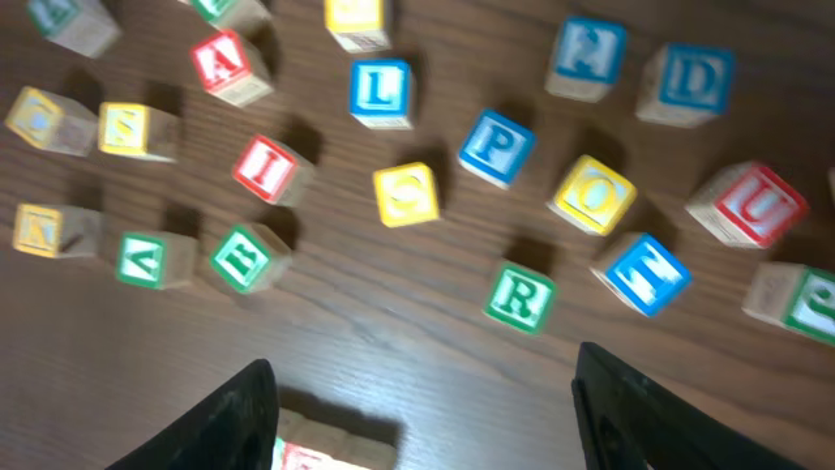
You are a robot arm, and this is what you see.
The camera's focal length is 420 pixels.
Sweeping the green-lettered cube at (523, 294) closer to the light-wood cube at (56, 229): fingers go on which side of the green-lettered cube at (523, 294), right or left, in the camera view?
Right
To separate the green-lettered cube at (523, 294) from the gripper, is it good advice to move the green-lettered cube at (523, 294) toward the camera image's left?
No
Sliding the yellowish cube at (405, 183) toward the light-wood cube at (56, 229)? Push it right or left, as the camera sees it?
Left
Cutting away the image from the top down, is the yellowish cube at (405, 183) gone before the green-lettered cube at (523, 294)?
Yes
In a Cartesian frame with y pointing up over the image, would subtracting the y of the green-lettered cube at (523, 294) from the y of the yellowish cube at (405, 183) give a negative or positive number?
Positive
